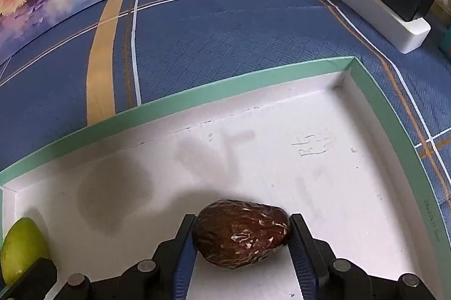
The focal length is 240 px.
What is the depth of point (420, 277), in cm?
11.0
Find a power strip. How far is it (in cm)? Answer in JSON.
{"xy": [380, 9], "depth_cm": 17.5}
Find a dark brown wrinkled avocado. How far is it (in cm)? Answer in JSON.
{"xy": [241, 239], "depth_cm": 9.7}
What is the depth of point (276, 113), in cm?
15.4
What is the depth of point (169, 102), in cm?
13.1
